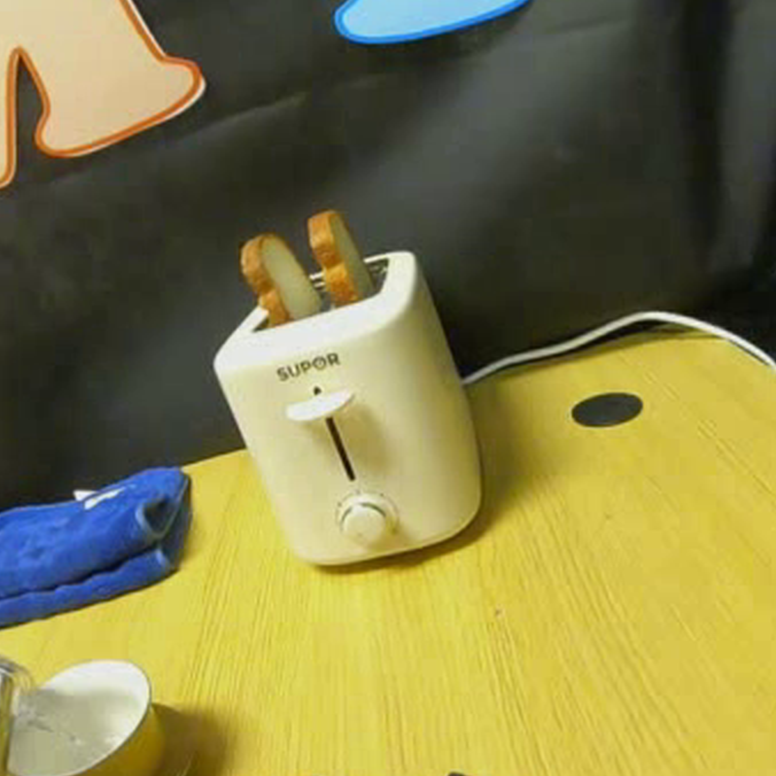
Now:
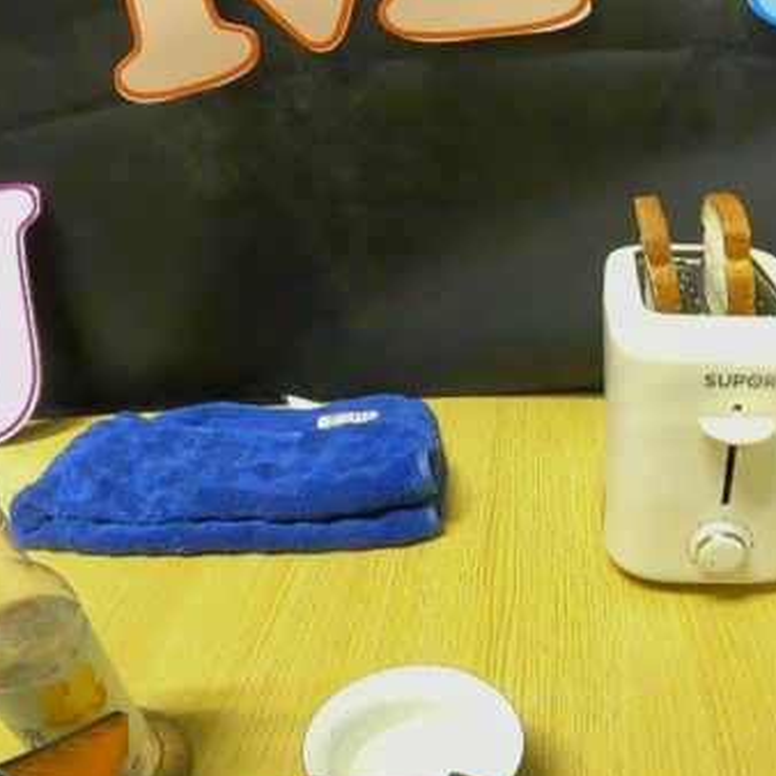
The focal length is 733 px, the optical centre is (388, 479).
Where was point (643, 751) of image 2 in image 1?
[311, 713]
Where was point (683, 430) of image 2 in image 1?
[286, 423]
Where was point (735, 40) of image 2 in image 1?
[342, 68]
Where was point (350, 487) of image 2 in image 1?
[89, 548]
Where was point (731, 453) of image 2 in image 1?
[332, 431]
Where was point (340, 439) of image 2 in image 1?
[97, 513]
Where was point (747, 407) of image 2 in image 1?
[324, 387]
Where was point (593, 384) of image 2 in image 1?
hidden
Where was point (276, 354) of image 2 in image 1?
[61, 457]
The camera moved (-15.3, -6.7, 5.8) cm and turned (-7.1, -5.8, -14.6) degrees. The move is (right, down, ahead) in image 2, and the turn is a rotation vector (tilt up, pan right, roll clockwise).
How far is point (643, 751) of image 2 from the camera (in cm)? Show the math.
Same point in image 1: (311, 713)
Lens distortion: too large to triangulate
Depth ≈ 31.6 cm
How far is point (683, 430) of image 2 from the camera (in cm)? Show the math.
Same point in image 1: (286, 423)
Lens distortion: too large to triangulate
Depth ≈ 35.8 cm
